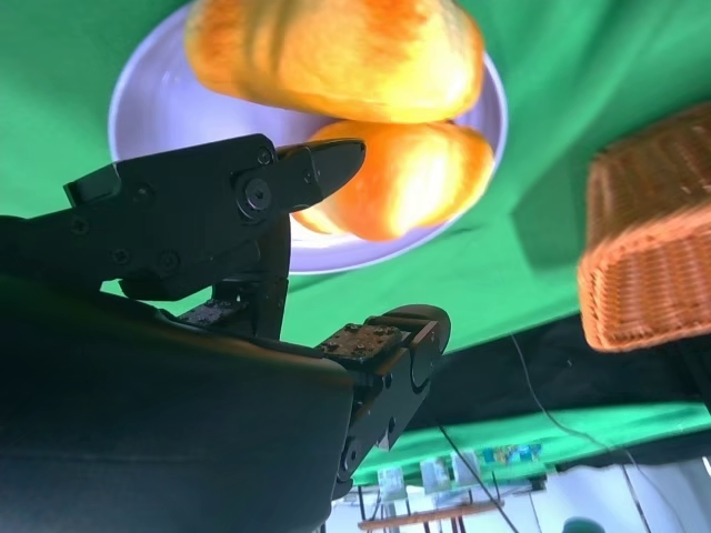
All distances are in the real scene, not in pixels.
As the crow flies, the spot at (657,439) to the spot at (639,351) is 0.275 m.
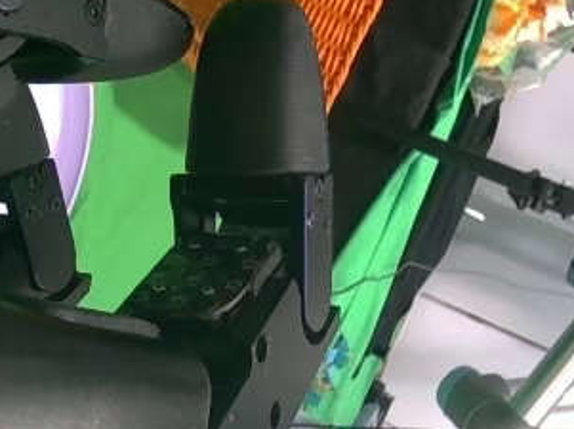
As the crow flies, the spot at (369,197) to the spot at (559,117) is 1.082 m.
